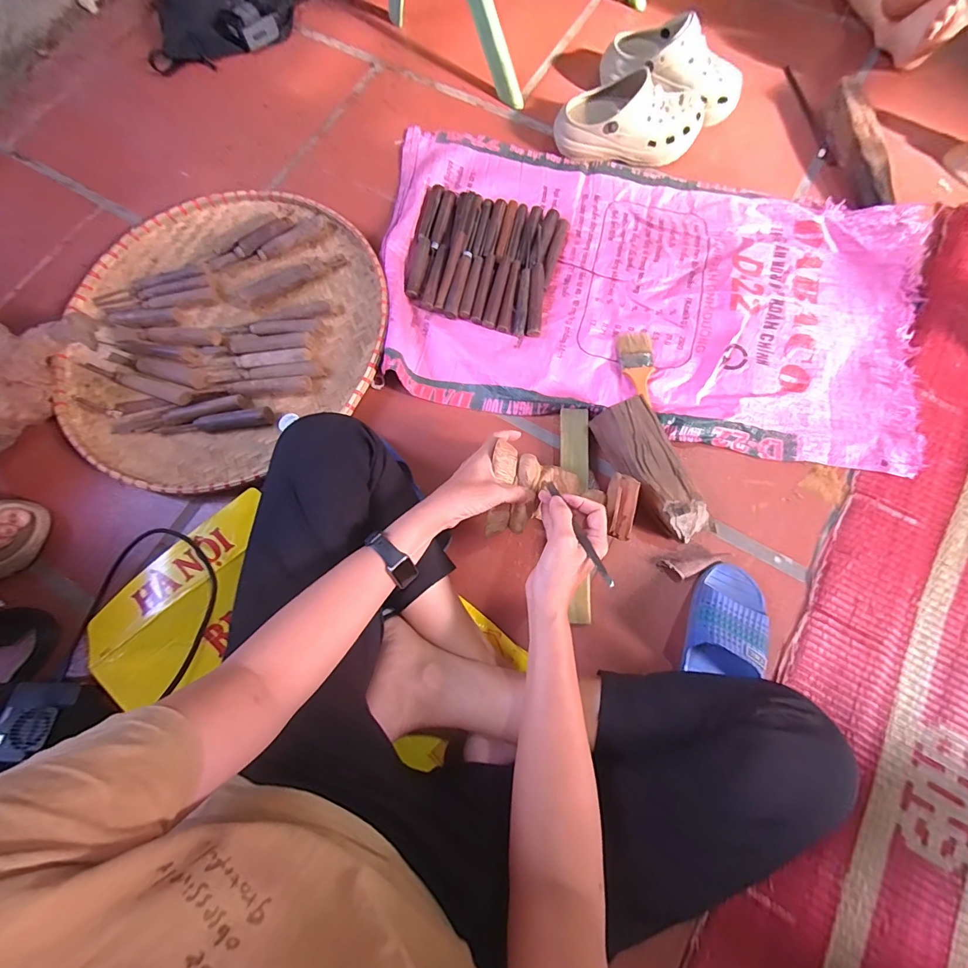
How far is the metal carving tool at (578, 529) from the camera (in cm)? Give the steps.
Opposite edges: (548, 483), (612, 588)
Real span across the view: about 13.4 cm
Span in the image = sqrt((612 - 548)^2 + (588 - 483)^2) = 123 px
Focal length: about 420 px
Depth = focal length * real span / span in the image = 420 * 13.4 / 123 = 45.8 cm
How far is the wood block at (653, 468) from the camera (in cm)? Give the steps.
Opposite edges: (612, 405), (688, 542)
Real span across the view: about 20.5 cm
Span in the image = sqrt((688 - 612)^2 + (542 - 405)^2) = 157 px
Depth = focal length * real span / span in the image = 420 * 20.5 / 157 = 54.8 cm
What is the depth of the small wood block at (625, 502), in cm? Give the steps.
Opposite edges: (627, 475), (613, 537)
Real span across the view: about 7.6 cm
Span in the image = sqrt((627 - 613)^2 + (537 - 475)^2) = 64 px
Depth = focal length * real span / span in the image = 420 * 7.6 / 64 = 49.9 cm
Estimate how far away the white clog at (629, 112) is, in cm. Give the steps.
Opposite edges: (558, 111), (703, 127)
Real span across the view: about 24.0 cm
Span in the image = sqrt((703 - 558)^2 + (127 - 111)^2) = 146 px
Depth = focal length * real span / span in the image = 420 * 24.0 / 146 = 69.0 cm
